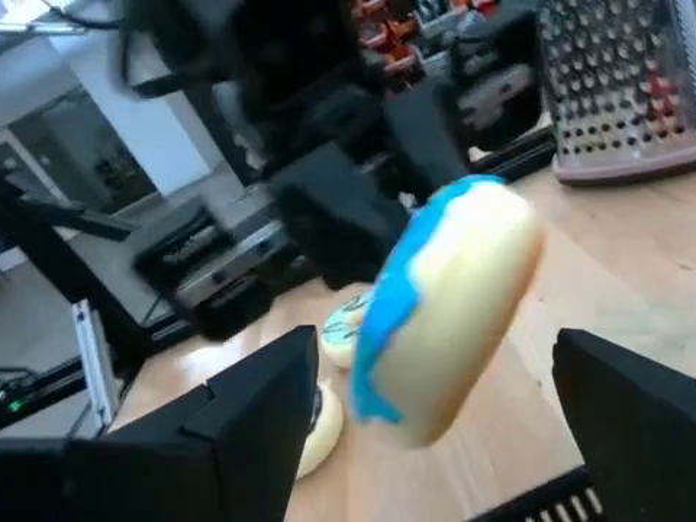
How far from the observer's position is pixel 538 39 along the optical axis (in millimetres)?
191

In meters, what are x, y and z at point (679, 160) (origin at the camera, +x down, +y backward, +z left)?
(-0.089, -0.388, -0.293)

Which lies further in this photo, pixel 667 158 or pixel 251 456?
pixel 667 158

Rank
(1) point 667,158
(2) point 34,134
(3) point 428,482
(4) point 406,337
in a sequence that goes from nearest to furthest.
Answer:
(4) point 406,337, (3) point 428,482, (1) point 667,158, (2) point 34,134

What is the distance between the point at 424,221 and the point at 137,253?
0.357ft

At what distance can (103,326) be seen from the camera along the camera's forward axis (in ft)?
1.963

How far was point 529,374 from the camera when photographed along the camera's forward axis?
0.305 metres

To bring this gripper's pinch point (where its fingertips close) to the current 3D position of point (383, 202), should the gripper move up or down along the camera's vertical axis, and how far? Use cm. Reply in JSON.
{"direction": "up", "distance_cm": 4.0}

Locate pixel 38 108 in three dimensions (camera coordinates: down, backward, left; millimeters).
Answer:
(-1491, -4802, 3003)

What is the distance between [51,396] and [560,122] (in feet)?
2.358

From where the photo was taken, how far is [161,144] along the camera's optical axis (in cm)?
502.0

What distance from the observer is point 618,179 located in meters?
0.433

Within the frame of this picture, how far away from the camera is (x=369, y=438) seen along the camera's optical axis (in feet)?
1.079

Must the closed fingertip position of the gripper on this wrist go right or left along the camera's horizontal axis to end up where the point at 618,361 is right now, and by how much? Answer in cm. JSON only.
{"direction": "right", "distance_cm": 2.9}

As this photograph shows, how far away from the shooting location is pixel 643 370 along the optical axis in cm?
7.6

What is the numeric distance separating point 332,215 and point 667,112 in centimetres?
37.3

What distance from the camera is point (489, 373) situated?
12.75 inches

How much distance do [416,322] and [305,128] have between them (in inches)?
4.37

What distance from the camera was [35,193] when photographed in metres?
0.554

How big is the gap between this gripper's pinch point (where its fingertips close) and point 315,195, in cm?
7.9

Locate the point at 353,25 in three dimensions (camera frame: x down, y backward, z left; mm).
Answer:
(-92, -184, -2)

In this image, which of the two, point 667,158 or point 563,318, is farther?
point 667,158

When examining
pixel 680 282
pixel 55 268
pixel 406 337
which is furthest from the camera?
pixel 55 268

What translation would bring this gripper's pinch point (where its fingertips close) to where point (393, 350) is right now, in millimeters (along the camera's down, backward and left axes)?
(2, -2, 9)

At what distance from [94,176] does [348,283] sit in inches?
220.43

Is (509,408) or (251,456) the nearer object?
(251,456)

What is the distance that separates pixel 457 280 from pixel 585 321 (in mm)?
258
